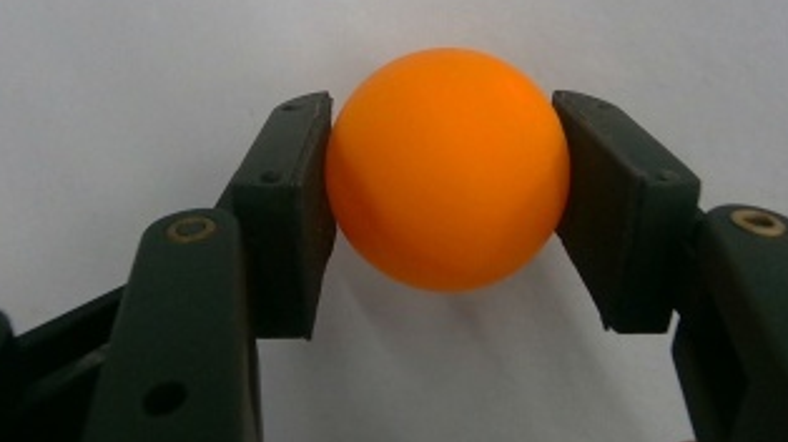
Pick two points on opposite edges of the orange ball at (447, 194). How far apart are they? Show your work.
Physical span: about 4.1 cm
Edge pixels: (447, 48), (447, 290)
Apparent span = 290 - 48 = 242 px
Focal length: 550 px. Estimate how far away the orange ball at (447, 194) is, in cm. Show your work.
Distance = focal length * physical span / apparent span = 550 * 4.1 / 242 = 9.3 cm
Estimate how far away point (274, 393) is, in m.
0.116
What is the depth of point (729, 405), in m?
0.064
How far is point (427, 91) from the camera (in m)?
0.090
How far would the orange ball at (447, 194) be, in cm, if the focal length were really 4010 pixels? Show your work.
Distance = focal length * physical span / apparent span = 4010 * 4.1 / 242 = 67.9 cm
